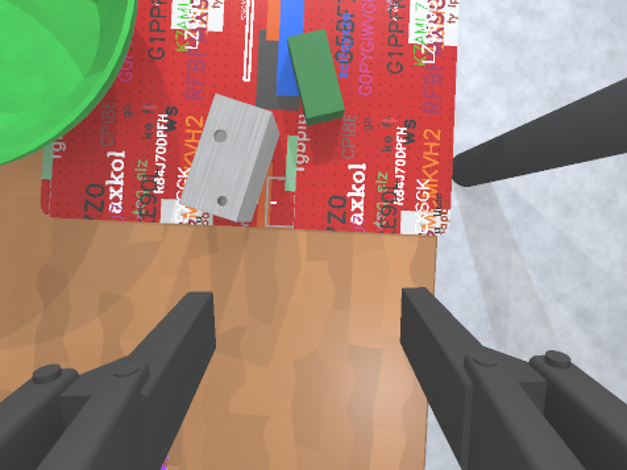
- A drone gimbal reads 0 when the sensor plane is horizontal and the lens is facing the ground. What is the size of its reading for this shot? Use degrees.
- approximately 2°
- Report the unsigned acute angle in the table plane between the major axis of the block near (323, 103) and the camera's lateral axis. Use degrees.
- approximately 76°
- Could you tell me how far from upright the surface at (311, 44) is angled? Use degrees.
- approximately 90°
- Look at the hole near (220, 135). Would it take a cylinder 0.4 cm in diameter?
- yes
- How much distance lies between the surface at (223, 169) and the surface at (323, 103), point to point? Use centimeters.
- approximately 9.2 cm
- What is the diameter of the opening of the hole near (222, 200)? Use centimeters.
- approximately 0.6 cm
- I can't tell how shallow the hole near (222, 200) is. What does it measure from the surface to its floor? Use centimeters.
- approximately 1.1 cm
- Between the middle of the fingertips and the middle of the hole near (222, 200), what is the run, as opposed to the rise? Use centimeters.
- approximately 7.0 cm
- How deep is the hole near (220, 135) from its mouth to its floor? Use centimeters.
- approximately 0.5 cm
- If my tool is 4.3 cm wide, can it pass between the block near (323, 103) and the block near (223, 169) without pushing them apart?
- no
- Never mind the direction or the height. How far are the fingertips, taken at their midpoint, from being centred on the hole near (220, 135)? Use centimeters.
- approximately 10.1 cm
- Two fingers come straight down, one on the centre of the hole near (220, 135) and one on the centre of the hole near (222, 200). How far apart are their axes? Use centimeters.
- approximately 4.0 cm
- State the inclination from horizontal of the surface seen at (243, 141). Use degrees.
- approximately 0°
